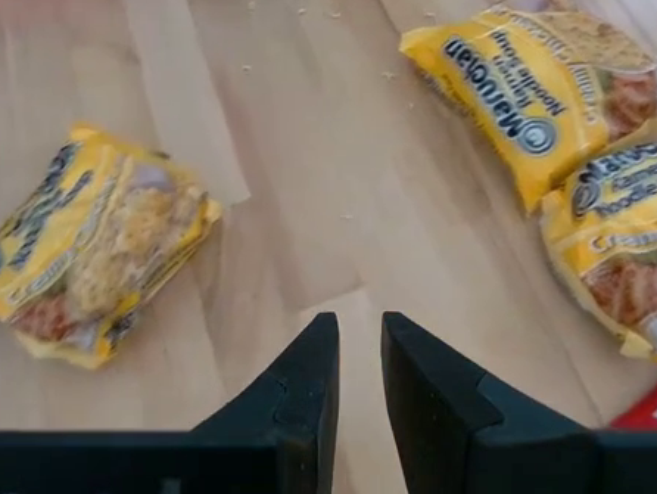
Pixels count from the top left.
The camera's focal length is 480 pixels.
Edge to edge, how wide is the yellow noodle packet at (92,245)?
12.0 centimetres

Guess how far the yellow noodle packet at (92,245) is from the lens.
25.3 centimetres

